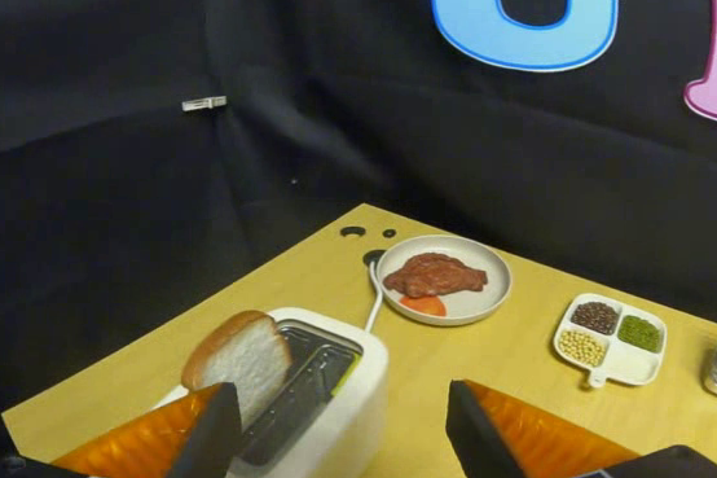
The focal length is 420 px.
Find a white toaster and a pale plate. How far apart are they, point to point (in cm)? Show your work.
White toaster: at (317, 476), depth ≈ 22.8 cm
Pale plate: at (479, 301), depth ≈ 57.9 cm
Difference in the image plane ≈ 21.6 cm
Depth difference = 57.9 − 22.8 = 35.1 cm
Straight-line distance = √(difference in the image plane² + depth difference²) = √(21.6² + 35.1²) = 41.2 cm
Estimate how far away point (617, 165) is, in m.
0.55
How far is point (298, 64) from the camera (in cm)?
82.0
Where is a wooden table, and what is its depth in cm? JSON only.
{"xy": [673, 430], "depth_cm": 33.1}
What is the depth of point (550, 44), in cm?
52.3
